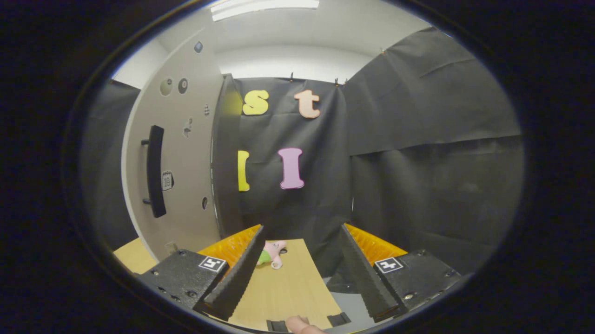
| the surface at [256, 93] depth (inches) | 38.9 |
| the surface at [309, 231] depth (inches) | 41.8 |
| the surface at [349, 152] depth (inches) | 41.0 |
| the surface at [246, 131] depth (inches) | 38.6 |
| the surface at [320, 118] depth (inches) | 41.2 |
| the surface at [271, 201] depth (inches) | 39.9 |
